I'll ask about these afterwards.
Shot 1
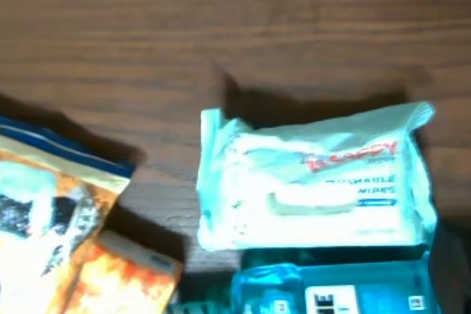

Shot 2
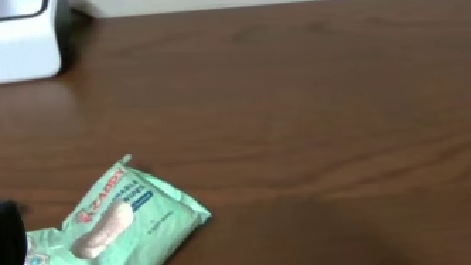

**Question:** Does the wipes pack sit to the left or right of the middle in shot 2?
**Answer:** Left.

